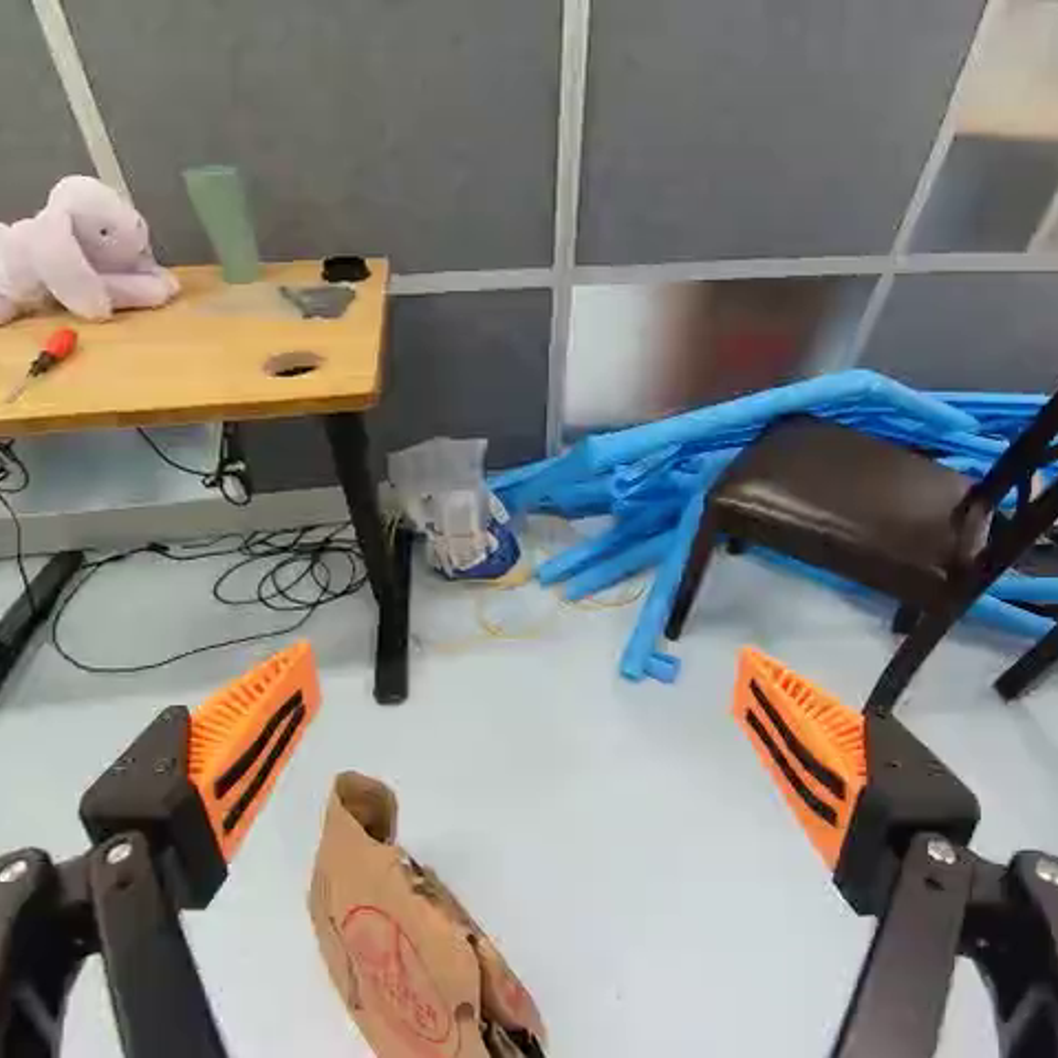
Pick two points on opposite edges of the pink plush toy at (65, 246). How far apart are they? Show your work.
Real size ≈ 18.4 cm
Endpoints: (61, 180), (69, 312)
Apparent size = √((69 - 61)² + (312 - 180)²) = 132 px
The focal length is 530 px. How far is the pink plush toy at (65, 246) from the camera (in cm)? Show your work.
Distance from the camera = focal length · real size / apparent size = 530 · 18.4 / 132 = 73.9 cm
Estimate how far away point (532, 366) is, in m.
1.31
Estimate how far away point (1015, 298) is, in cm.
142.7
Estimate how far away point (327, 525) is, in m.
1.53
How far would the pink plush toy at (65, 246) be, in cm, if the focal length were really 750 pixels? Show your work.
Distance from the camera = focal length · real size / apparent size = 750 · 18.4 / 132 = 104.5 cm
